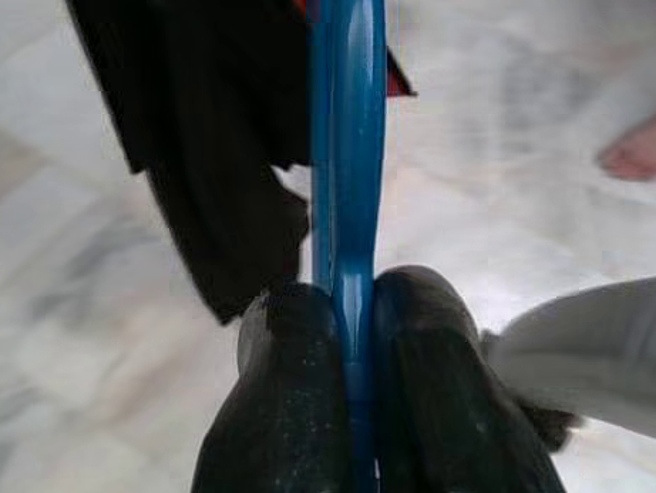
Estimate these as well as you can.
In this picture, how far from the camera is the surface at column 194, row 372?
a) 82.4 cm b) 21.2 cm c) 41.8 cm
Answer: a)
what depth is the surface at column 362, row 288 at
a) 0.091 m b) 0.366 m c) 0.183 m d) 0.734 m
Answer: a)
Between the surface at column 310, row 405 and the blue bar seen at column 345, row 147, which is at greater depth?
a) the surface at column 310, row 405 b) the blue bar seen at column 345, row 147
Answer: b)
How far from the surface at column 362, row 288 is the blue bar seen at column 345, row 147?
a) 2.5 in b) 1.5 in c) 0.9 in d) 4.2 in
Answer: c)
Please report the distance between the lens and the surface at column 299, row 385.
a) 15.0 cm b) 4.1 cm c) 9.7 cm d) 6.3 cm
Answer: d)
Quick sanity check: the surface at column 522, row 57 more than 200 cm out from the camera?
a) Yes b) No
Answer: b)
